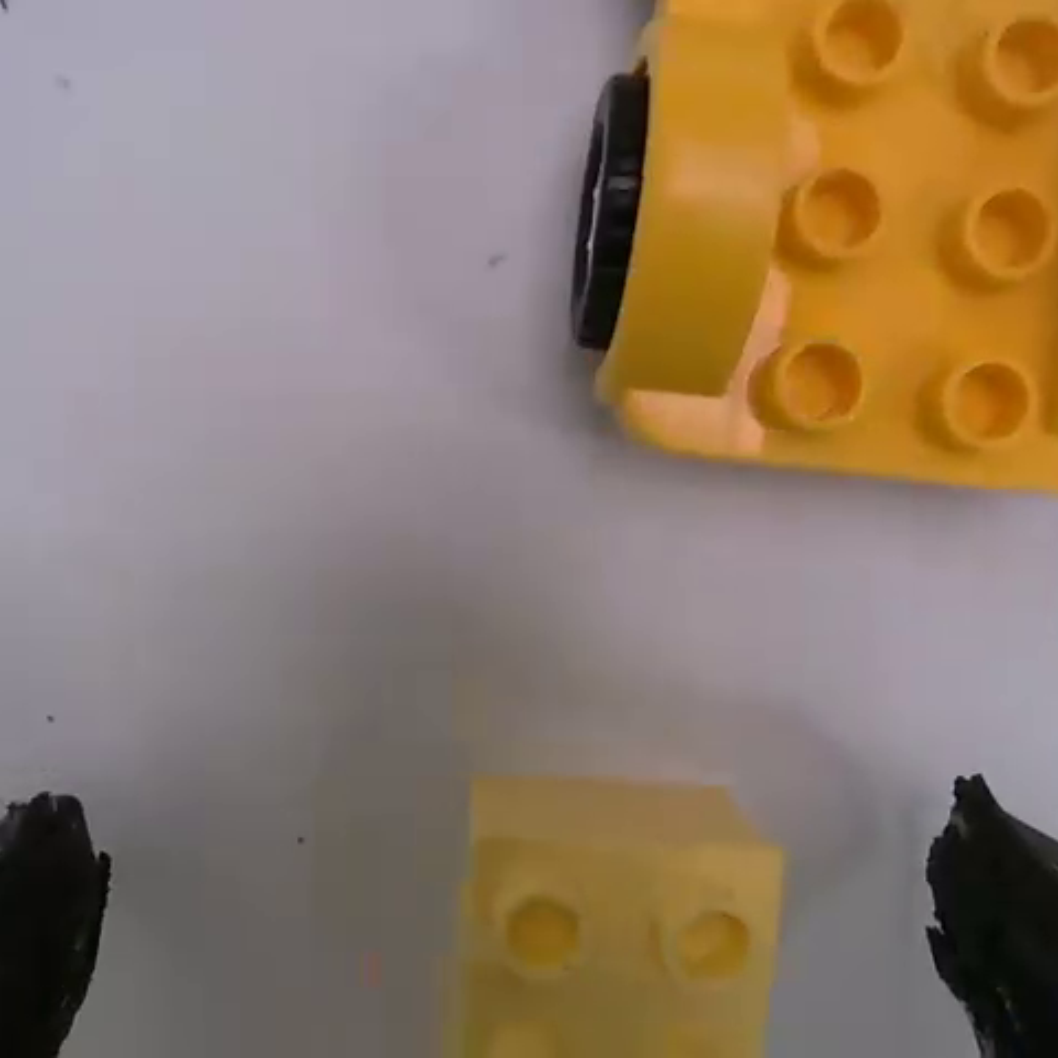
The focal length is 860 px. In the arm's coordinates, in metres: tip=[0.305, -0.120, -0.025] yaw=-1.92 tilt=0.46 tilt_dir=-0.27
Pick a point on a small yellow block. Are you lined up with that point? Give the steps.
Small yellow block: at (618, 893)
Going straight down, the gripper lands at: (510, 849)
Gap right in the image ≈ 0.011 m
Gap up in the image ≈ -0.001 m
Image right, in the arm's axes = (cos(yaw), sin(yaw)) = (cos(-1.92), sin(-1.92)) = (-0.342, -0.940)
Image up, in the arm's axes = (-sin(yaw), cos(yaw)) = (0.940, -0.342)
Move = gap right · image right + gap up · image up = 0.011 · (-0.342, -0.940) + (-0.001) · (0.940, -0.342) = (-0.005, -0.010) m
Goal = tip + move = (0.305, -0.120) + (-0.005, -0.010) = (0.300, -0.130) m
Length of the move = √((-0.005)² + (-0.010)²) = 0.011 m
Lined up (within 0.02 m)? 0.011 < 0.02, so yes
